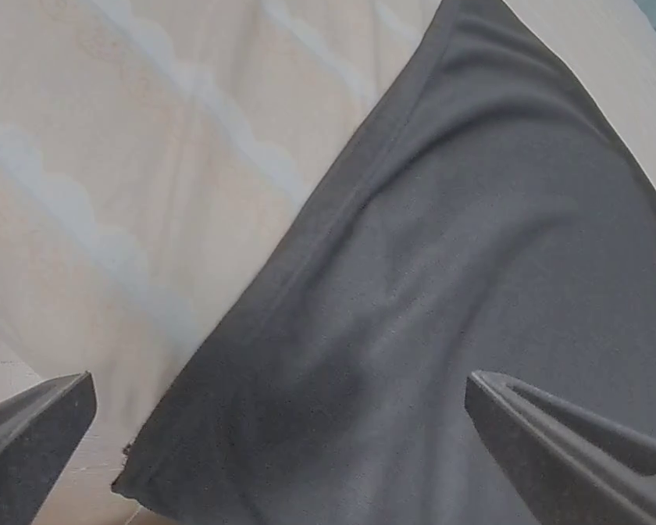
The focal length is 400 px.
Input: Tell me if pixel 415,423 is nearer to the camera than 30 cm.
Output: yes
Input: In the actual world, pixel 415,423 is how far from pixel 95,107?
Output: 19.2 cm
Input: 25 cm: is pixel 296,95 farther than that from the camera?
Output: no
